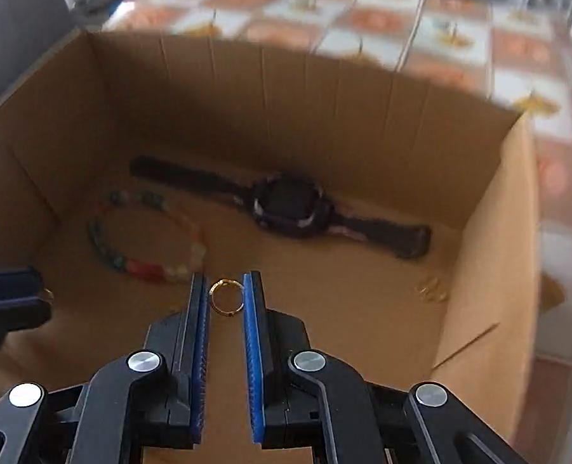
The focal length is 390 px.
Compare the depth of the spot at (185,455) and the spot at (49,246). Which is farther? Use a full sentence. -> Given the spot at (185,455) and the spot at (49,246), the farther one from the lens is the spot at (49,246).
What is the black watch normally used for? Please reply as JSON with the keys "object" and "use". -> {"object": "black watch", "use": "telling the time"}
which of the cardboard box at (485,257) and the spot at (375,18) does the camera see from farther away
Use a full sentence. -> From the camera's viewpoint, the farther of the cardboard box at (485,257) and the spot at (375,18) is the spot at (375,18).
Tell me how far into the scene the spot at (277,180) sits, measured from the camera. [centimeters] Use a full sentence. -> The picture puts the spot at (277,180) at a depth of 28.2 centimetres.
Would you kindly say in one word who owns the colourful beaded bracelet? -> Unknown
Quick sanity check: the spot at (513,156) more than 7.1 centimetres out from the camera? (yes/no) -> Yes
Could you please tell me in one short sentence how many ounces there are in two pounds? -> There are 32 ounces in two pounds.
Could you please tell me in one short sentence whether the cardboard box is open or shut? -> The cardboard box is open.
